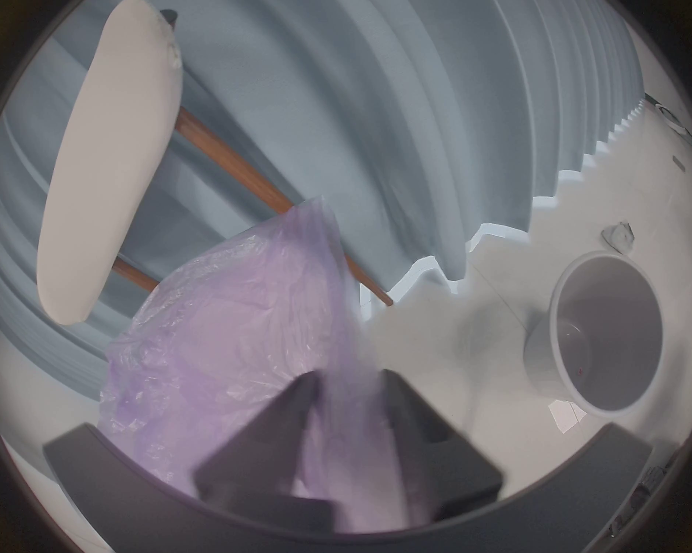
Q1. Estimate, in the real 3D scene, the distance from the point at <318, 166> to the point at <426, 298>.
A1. Approx. 43.9 cm

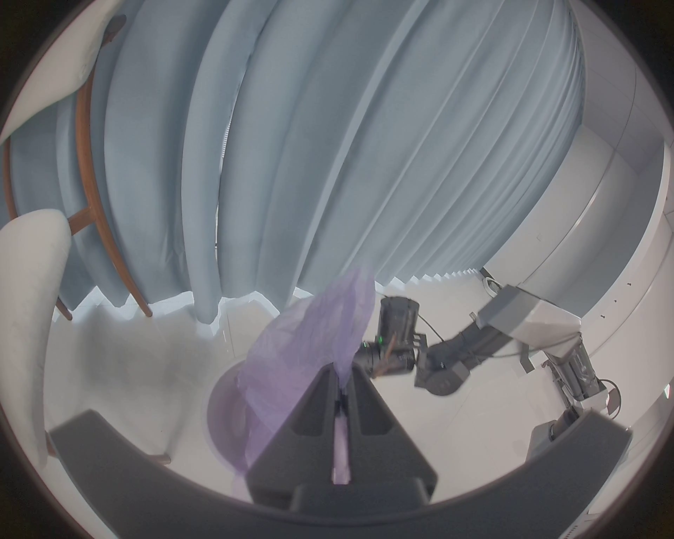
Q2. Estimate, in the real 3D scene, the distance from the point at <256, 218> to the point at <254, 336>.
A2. Approx. 36.9 cm

